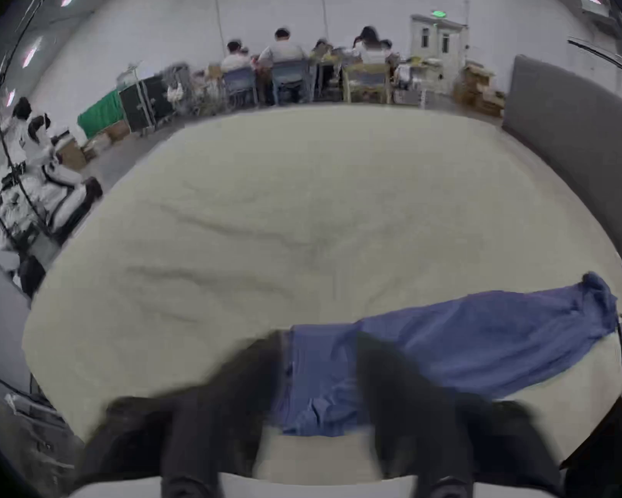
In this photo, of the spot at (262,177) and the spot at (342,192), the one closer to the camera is the spot at (342,192).
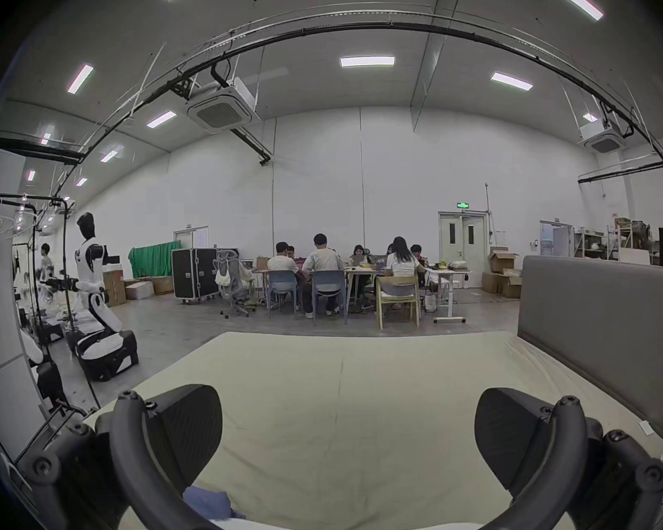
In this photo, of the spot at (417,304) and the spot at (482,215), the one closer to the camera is the spot at (417,304).
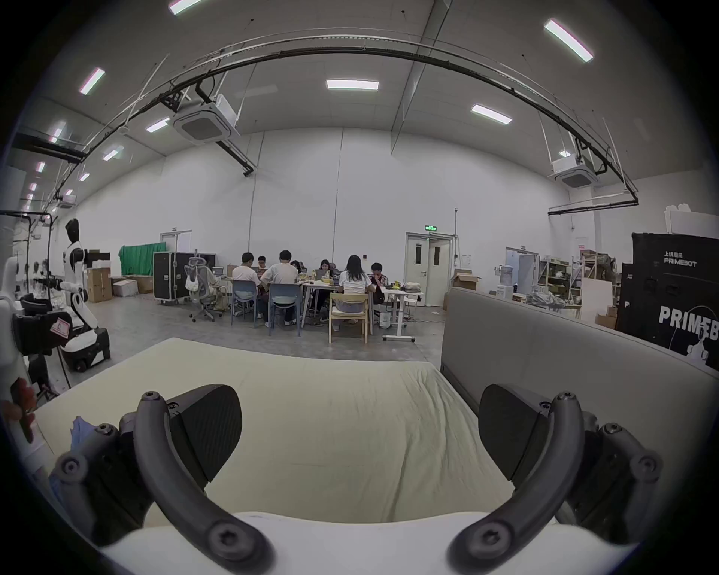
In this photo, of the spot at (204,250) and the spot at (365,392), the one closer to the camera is the spot at (365,392).
